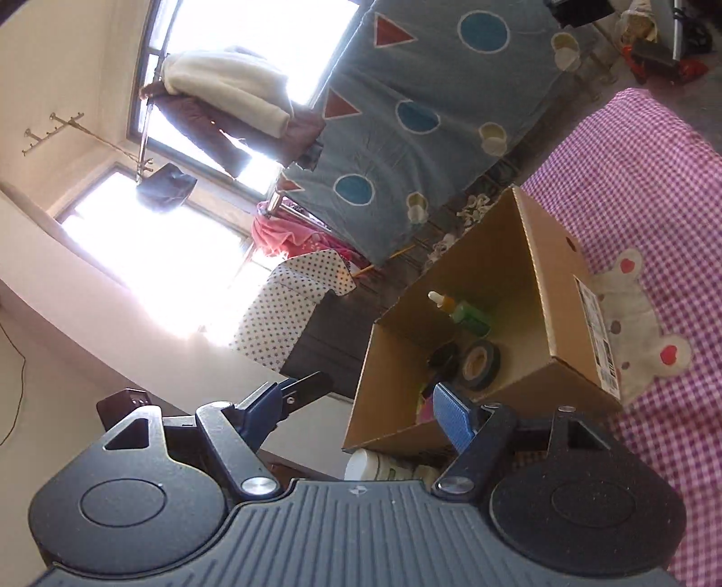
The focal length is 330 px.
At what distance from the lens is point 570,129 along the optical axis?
111.7cm

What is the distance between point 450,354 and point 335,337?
967 millimetres

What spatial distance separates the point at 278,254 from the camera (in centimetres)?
195.0

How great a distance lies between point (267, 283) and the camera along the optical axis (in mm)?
1353

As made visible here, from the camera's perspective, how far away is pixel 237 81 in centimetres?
94.8

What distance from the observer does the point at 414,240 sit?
1901mm

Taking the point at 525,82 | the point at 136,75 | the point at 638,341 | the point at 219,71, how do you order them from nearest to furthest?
the point at 638,341, the point at 219,71, the point at 525,82, the point at 136,75

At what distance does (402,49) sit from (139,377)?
1.57m

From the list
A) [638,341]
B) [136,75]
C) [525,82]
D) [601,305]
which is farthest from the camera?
[136,75]

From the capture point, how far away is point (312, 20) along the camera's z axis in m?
1.19

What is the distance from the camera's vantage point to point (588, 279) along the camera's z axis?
0.27 metres

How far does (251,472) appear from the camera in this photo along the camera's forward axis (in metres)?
0.06

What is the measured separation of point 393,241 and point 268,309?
88.2cm

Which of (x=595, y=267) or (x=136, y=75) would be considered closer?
(x=595, y=267)

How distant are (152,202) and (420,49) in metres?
1.48

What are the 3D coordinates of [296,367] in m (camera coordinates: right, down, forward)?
(-0.234, 0.222, 1.253)

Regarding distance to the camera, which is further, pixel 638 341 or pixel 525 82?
pixel 525 82

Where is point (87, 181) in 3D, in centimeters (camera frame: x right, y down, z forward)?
(-195.3, -91.6, 170.8)

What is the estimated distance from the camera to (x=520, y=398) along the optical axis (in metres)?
0.20

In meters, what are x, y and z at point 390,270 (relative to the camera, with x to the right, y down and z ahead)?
(0.196, -0.234, 2.047)

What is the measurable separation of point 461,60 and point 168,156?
2044mm

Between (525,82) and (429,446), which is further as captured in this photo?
(525,82)

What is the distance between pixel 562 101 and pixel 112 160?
2903 millimetres
